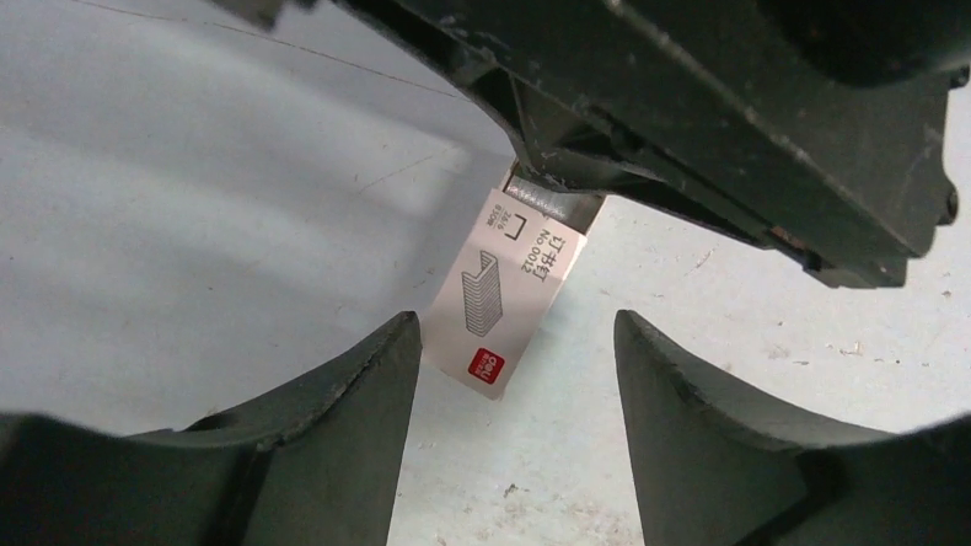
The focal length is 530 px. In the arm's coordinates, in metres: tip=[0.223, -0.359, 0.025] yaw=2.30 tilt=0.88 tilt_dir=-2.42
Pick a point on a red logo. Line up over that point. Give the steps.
Red logo: pixel (487, 365)
Going straight down, the gripper lands at: (516, 322)
Gap right in the image ≈ -0.009 m
Gap up in the image ≈ -0.013 m
Image right, in the arm's axes = (cos(yaw), sin(yaw)) = (cos(2.30), sin(2.30)) = (-0.666, 0.746)
Image up, in the arm's axes = (-sin(yaw), cos(yaw)) = (-0.746, -0.666)
Move = gap right · image right + gap up · image up = -0.009 · (-0.666, 0.746) + (-0.013) · (-0.746, -0.666) = (0.016, 0.002) m
Goal = tip + move = (0.223, -0.359) + (0.016, 0.002) = (0.239, -0.357) m
Length of the move = √(0.016² + 0.002²) = 0.016 m
Already lined up (within 0.02 m)? 0.016 < 0.02, so yes
